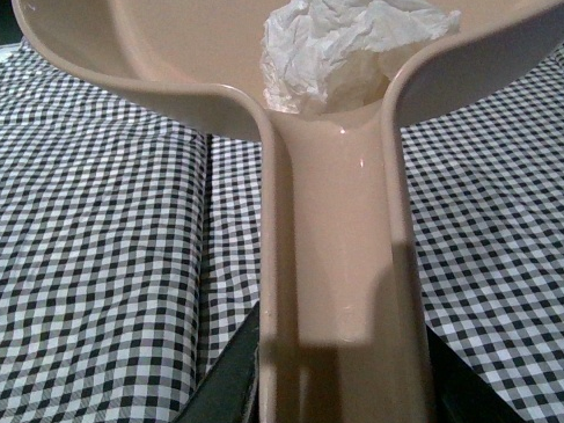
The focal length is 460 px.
Which has more distance from the camera: the point at (x=71, y=386) or the point at (x=466, y=408)?
The point at (x=71, y=386)
Next, the distance between the point at (x=466, y=408) and the point at (x=71, y=386).
Approx. 44.1 cm
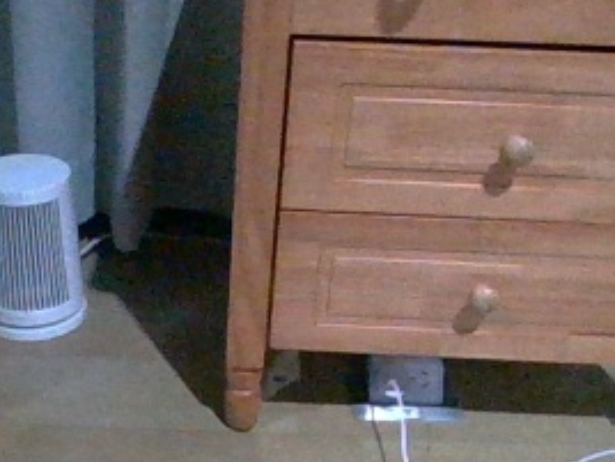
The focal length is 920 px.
Next, the distance between the point at (x=129, y=185) and the point at (x=109, y=120).
Approx. 8.1 cm
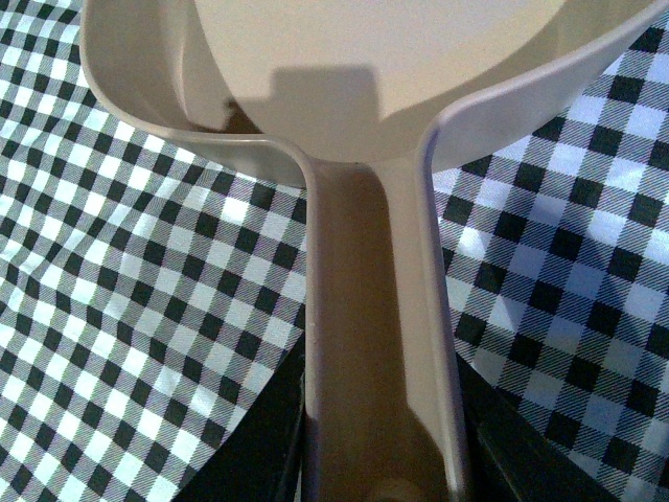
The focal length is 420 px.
Next, the distance between the point at (x=635, y=84) and the point at (x=492, y=173).
Approx. 5.9 cm
